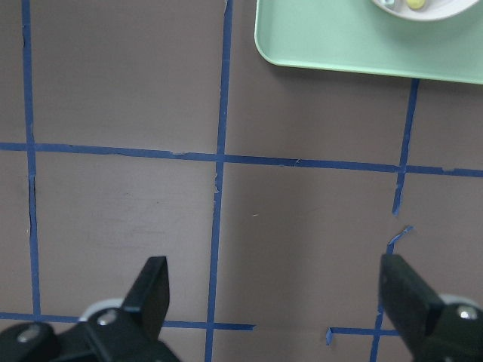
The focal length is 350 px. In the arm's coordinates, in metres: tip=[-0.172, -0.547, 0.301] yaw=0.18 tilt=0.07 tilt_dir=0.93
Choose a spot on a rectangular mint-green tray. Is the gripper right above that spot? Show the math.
Rectangular mint-green tray: at (349, 35)
Spot straight below the gripper: (249, 173)
Error right in the picture: about 0.123 m
Error up in the picture: about 0.168 m
Picture right, in the arm's axes = (cos(yaw), sin(yaw)) = (cos(0.18), sin(0.18)) = (0.984, 0.179)
Picture up, in the arm's axes = (-sin(yaw), cos(yaw)) = (-0.179, 0.984)
Move = error right * picture right + error up * picture up = 0.123 * (0.984, 0.179) + 0.168 * (-0.179, 0.984) = (0.091, 0.187) m
New position = tip + move = (-0.172, -0.547) + (0.091, 0.187) = (-0.081, -0.360) m
Length of the move = sqrt(0.091^2 + 0.187^2) = 0.208 m
Lined up (within 0.02 m)? 0.208 >= 0.02, so no
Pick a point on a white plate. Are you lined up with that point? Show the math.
White plate: at (423, 15)
Spot straight below the gripper: (249, 173)
Error right in the picture: about 0.209 m
Error up in the picture: about 0.189 m
Picture right, in the arm's axes = (cos(yaw), sin(yaw)) = (cos(0.18), sin(0.18)) = (0.984, 0.179)
Picture up, in the arm's axes = (-sin(yaw), cos(yaw)) = (-0.179, 0.984)
Move = error right * picture right + error up * picture up = 0.209 * (0.984, 0.179) + 0.189 * (-0.179, 0.984) = (0.172, 0.223) m
New position = tip + move = (-0.172, -0.547) + (0.172, 0.223) = (0.000, -0.324) m
Length of the move = sqrt(0.172^2 + 0.223^2) = 0.282 m
Lined up (within 0.02 m)? 0.282 >= 0.02, so no
